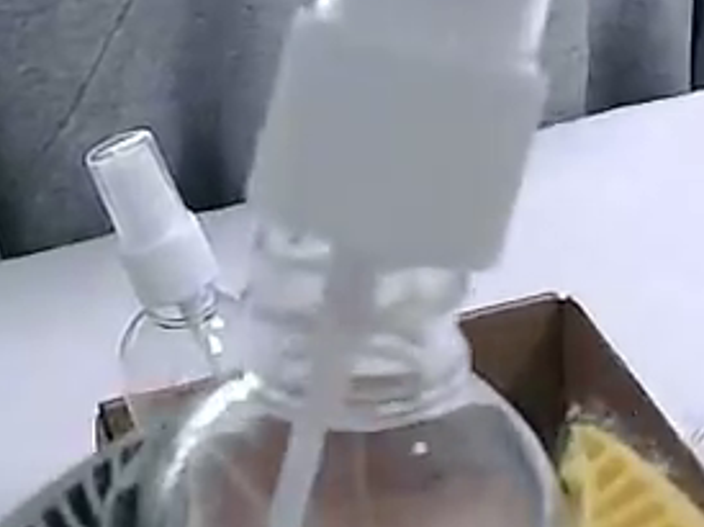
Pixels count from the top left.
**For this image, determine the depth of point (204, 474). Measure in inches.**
Measured from the camera, point (204, 474) is 5.1in away.

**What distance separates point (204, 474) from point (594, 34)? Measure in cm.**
The vector from point (204, 474) to point (594, 34) has a length of 54.7cm.

